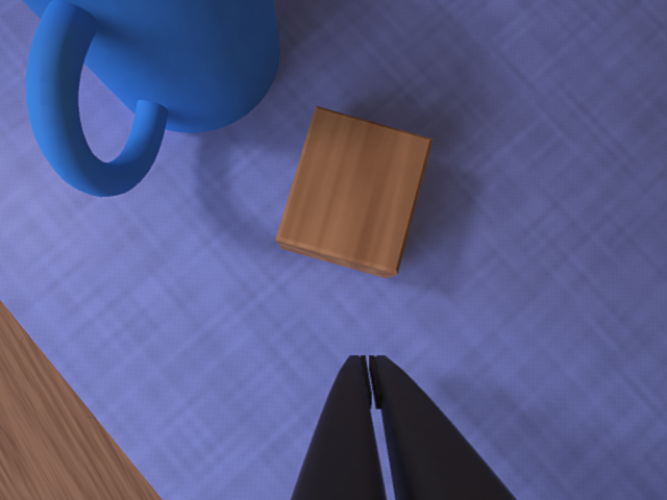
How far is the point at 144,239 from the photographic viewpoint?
6.40 inches

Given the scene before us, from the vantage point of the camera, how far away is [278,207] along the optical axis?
0.166 m

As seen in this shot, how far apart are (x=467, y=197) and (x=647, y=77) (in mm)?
92

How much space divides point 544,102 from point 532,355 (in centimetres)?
10.0

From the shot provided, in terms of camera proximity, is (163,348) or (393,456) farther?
(163,348)

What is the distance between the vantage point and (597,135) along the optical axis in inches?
6.84

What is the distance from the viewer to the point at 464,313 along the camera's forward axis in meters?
0.164

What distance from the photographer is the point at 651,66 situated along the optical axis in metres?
0.178

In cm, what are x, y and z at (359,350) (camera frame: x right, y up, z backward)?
(0.9, -3.7, -16.1)

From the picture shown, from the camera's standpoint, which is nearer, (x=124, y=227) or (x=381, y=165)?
(x=381, y=165)

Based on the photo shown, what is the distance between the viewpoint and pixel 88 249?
161 millimetres

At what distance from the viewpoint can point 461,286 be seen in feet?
0.540

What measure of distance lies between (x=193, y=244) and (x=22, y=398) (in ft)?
0.265

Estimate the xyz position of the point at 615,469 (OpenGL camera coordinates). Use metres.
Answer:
(0.103, -0.080, -0.159)

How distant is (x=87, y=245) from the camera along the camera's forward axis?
16.2 centimetres

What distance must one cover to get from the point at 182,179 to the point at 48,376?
86 millimetres

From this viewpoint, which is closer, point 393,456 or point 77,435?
point 393,456
